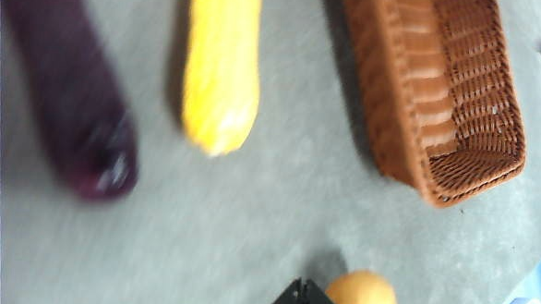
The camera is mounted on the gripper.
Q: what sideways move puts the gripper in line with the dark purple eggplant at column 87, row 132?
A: 9.9 cm left
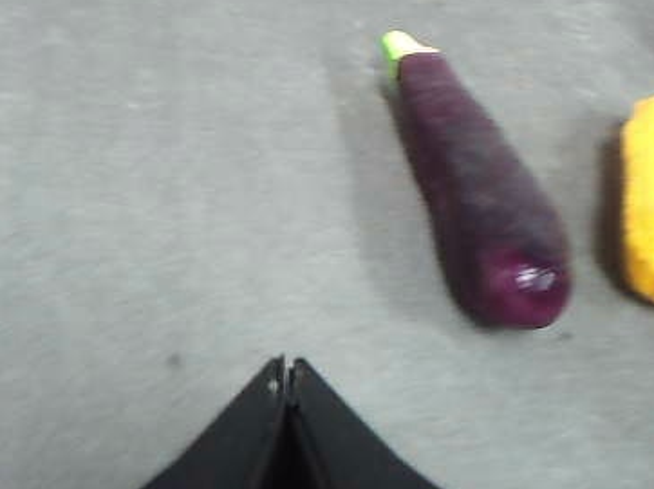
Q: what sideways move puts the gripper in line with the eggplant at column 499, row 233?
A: 7.6 cm right
